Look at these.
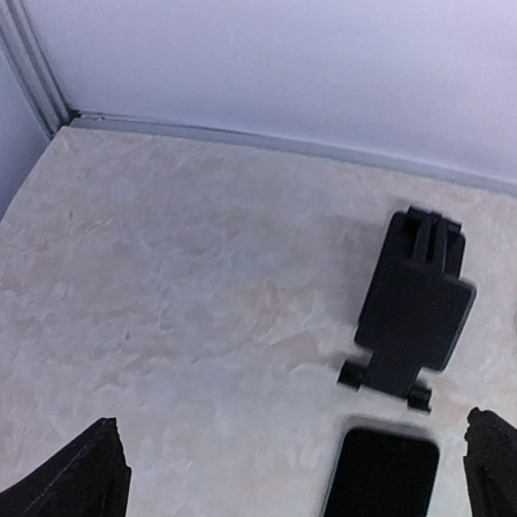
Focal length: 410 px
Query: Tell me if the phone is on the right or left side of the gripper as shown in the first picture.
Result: Right.
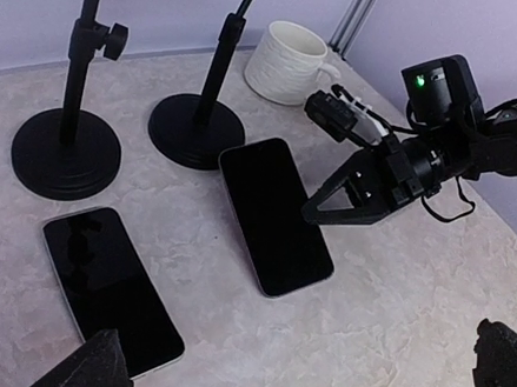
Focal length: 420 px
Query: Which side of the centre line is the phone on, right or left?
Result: Left.
